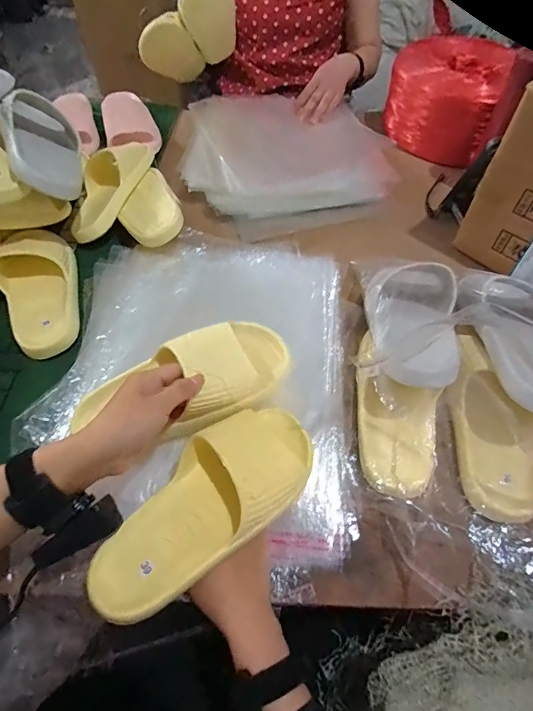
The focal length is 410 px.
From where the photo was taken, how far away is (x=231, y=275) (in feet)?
1.944

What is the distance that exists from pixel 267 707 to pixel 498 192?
2.049 ft

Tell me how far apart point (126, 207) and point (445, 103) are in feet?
1.956

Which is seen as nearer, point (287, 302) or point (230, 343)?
point (230, 343)

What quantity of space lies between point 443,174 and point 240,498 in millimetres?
708

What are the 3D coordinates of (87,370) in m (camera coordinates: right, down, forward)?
(-0.225, 0.018, 0.513)

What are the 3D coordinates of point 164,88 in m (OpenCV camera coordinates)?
(-0.401, -1.047, 1.600)

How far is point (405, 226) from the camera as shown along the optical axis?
2.278ft

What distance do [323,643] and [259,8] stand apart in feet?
3.881

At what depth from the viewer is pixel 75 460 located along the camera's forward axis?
0.332m

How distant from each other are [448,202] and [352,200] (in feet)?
0.516

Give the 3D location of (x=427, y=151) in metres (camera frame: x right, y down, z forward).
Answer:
(0.321, -0.408, 0.816)

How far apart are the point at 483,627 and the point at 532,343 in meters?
0.295

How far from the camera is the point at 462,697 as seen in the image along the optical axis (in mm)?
350

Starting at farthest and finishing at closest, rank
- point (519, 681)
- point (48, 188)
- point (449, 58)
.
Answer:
point (449, 58) > point (48, 188) > point (519, 681)

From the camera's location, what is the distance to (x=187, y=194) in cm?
71.7

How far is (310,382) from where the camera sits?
1.637 feet

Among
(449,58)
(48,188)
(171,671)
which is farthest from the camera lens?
(449,58)

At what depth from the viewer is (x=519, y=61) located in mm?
566

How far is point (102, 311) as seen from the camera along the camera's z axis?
55.3cm

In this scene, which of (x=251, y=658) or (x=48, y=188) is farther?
(x=48, y=188)

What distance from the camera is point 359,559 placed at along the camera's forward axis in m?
0.415

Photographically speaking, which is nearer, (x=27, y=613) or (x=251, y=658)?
(x=251, y=658)
